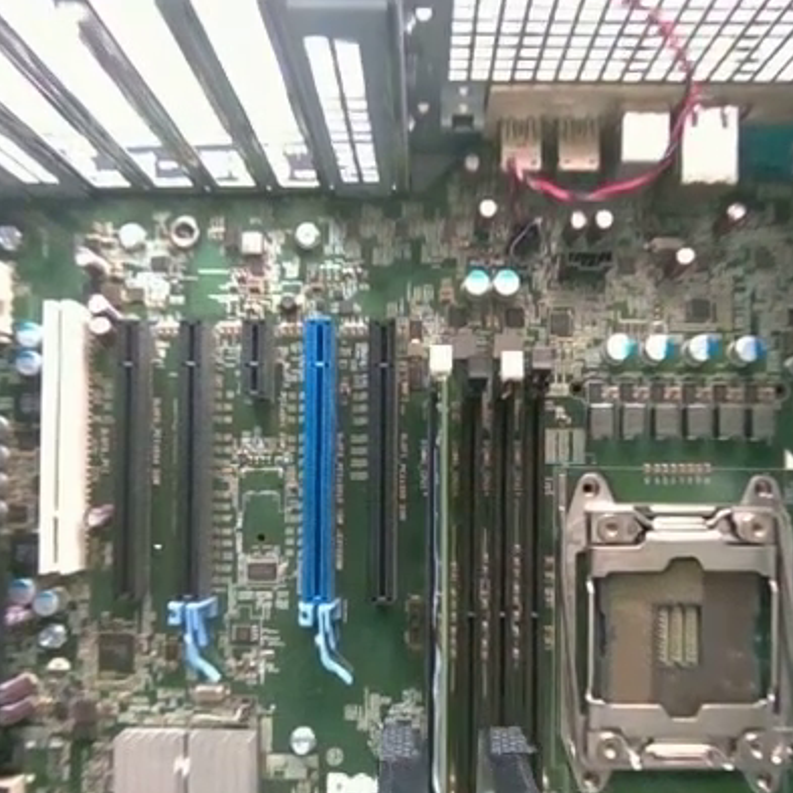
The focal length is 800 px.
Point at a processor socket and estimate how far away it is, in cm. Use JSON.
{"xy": [683, 650], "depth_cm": 25.8}
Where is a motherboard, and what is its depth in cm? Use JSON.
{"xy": [463, 459], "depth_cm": 26.1}
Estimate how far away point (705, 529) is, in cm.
25.5
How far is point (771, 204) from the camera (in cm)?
26.4
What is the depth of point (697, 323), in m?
0.263
